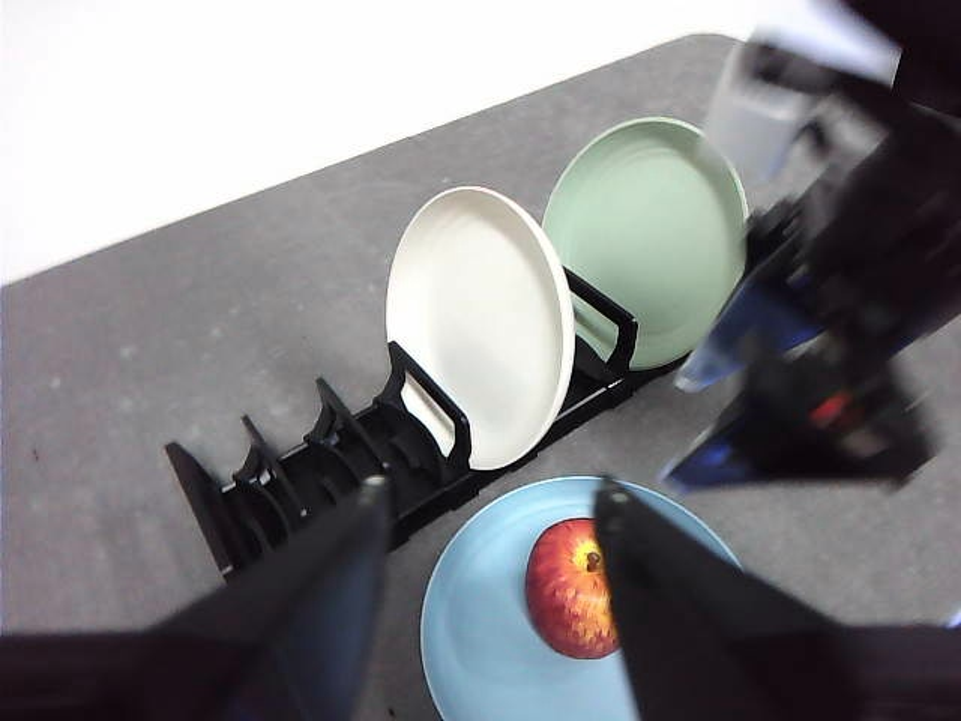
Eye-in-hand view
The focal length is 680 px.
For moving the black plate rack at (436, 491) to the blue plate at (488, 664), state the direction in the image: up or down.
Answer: Down.
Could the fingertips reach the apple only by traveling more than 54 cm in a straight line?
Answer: No.
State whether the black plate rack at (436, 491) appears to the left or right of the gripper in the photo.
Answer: Left.
